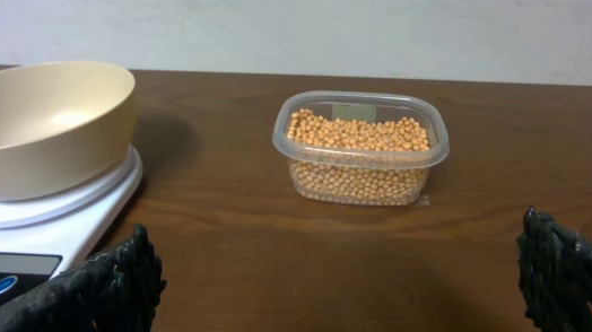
- Could you work out how far sideways the hand needs to shift to line up with the white scale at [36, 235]?
(A) left 228 millimeters
(B) right 228 millimeters
- (A) left 228 millimeters
- How far should the end effector advance along its axis to be level with the white scale?
(A) 920 millimeters
(B) 273 millimeters
(C) 149 millimeters
(D) 501 millimeters
- (C) 149 millimeters
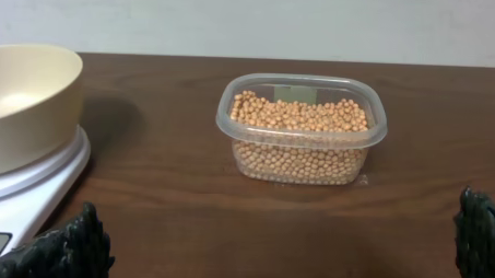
- Could you work out how far sideways the hand needs to shift to line up with the cream-white bowl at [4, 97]?
(A) right 289 millimeters
(B) left 289 millimeters
- (B) left 289 millimeters
- How far should the end effector advance along its axis to be level with the cream-white bowl?
(A) 928 millimeters
(B) 149 millimeters
(C) 505 millimeters
(D) 274 millimeters
- (D) 274 millimeters
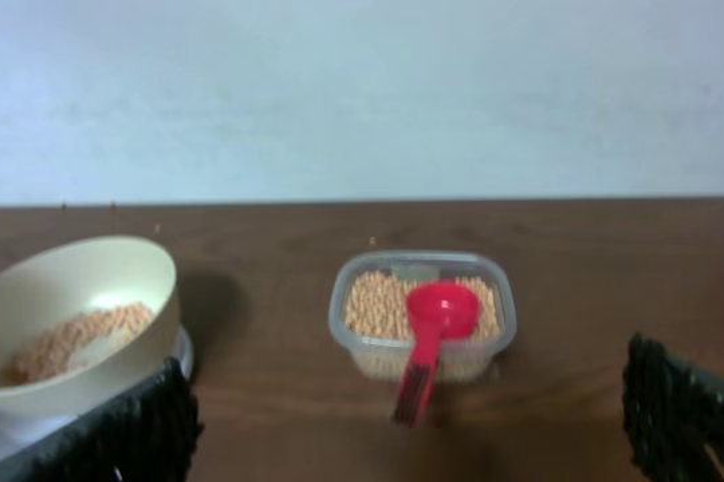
- Could you work out how far sideways the hand needs to shift to line up with the scale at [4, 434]?
(A) right 303 millimeters
(B) left 303 millimeters
- (B) left 303 millimeters
- How far should the end effector advance along its axis to be level with the scale?
(A) 331 millimeters
(B) 166 millimeters
- (B) 166 millimeters
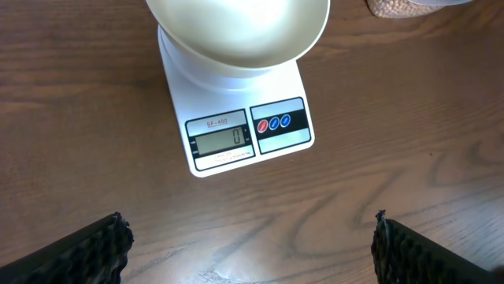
- Could you work out how far sideways the hand needs to shift to line up with the white scale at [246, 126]?
- left 9 millimeters
- How far should the end effector advance along its axis to be level with the white scale?
(A) 195 millimeters
(B) 121 millimeters
- (A) 195 millimeters
